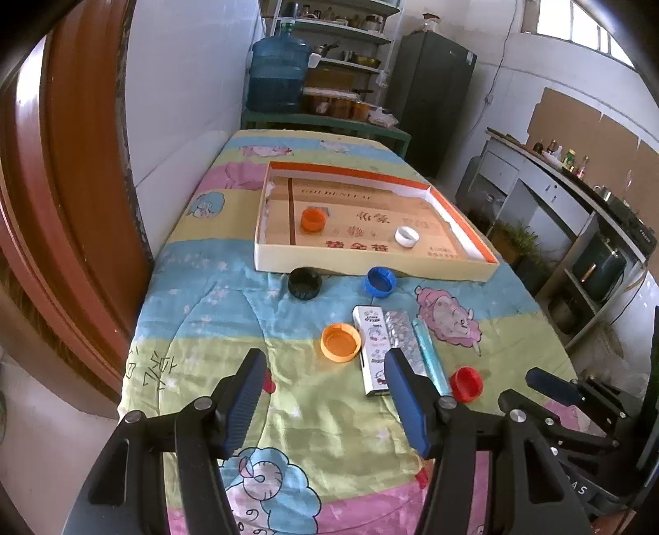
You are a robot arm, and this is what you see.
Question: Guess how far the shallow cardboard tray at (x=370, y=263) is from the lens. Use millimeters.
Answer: 247 mm

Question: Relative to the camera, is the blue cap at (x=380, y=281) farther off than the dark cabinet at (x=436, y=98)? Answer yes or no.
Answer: no

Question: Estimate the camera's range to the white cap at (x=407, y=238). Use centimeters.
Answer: 32 cm

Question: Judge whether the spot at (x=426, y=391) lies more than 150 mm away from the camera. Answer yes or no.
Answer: no

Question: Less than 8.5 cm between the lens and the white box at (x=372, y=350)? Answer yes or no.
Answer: no

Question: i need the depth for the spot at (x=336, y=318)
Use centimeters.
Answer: 22 cm

